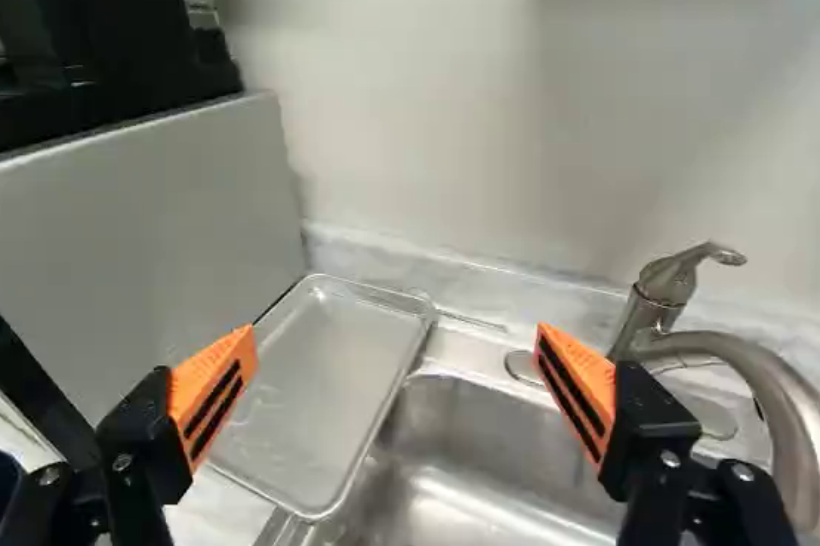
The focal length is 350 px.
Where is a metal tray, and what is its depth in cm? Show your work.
Position in the image: (341, 341)
Edge pixels: (259, 493), (363, 285)
Apparent span = √((363 − 259)² + (493 − 285)²) = 233 px
Real span ≈ 31.3 cm
Depth = focal length × real span ÷ apparent span = 350 × 31.3 ÷ 233 = 47.0 cm
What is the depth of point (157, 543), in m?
0.082
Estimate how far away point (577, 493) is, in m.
0.449
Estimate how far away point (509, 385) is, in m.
0.445
